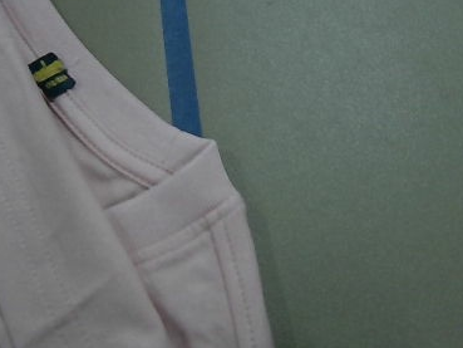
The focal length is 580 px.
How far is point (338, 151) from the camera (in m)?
0.198
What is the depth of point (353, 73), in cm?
21.0
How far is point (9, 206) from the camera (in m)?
0.194
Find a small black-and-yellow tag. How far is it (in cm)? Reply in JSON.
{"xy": [52, 74], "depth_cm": 21.3}
